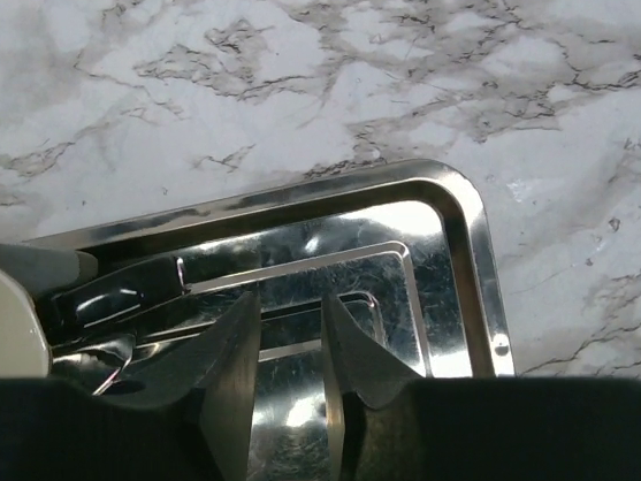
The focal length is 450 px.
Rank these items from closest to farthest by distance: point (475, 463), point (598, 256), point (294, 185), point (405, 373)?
point (475, 463) → point (405, 373) → point (294, 185) → point (598, 256)

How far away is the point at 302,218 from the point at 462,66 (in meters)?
0.119

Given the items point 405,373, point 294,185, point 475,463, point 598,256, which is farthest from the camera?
point 598,256

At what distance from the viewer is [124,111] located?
9.36 inches

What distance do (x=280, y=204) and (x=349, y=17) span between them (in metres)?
0.107

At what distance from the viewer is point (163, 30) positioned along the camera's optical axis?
0.238m

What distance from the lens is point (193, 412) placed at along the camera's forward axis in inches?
2.59

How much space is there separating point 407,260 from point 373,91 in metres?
0.093

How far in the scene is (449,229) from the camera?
0.244m

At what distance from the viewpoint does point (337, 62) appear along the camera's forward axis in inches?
9.54

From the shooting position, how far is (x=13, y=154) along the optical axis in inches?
9.28

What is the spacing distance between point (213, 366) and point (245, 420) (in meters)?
0.039

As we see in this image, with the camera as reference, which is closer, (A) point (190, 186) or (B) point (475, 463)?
(B) point (475, 463)

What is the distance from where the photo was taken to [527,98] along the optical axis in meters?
0.248

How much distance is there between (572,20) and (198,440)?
0.923 ft

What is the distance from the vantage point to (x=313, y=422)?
0.810ft

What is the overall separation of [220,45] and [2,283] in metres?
0.165

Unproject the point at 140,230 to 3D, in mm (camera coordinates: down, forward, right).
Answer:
(-5, 231, -93)

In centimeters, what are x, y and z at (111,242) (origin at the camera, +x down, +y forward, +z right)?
(0.1, 23.0, -10.8)

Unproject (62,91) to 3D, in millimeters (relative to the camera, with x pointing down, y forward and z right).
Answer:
(-79, 236, -137)

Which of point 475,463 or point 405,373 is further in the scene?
point 405,373

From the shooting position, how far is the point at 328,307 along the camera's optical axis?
0.428 ft
